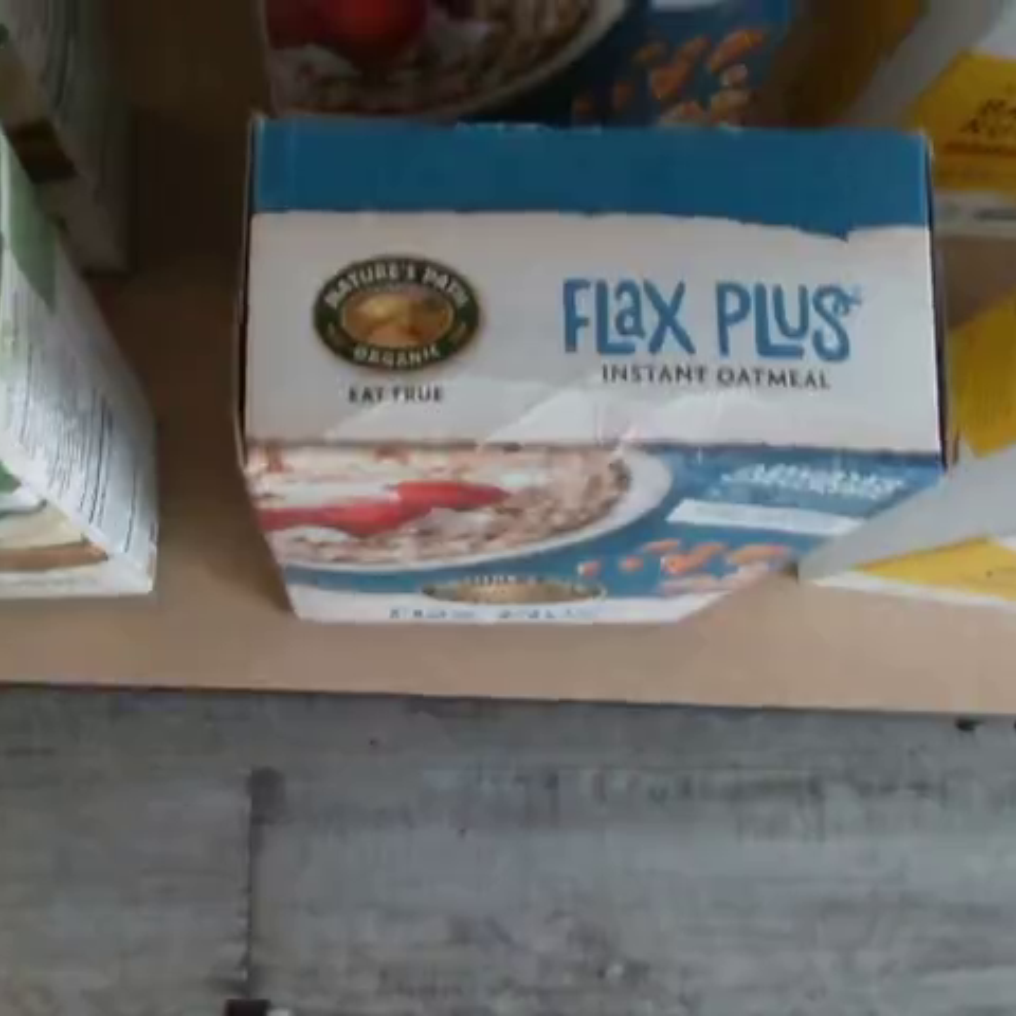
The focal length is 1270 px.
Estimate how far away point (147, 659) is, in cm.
41.8
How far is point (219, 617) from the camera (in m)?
0.419
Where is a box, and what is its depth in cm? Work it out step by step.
Pixel: (574, 375)
Edge pixels: (247, 367), (937, 383)
Apparent span = sqrt((937 - 247)^2 + (383 - 367)^2) = 690 px
Real span ≈ 12.0 cm
Depth = focal length * real span / apparent span = 1270 * 12.0 / 690 = 22.1 cm
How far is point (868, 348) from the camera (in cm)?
22.4
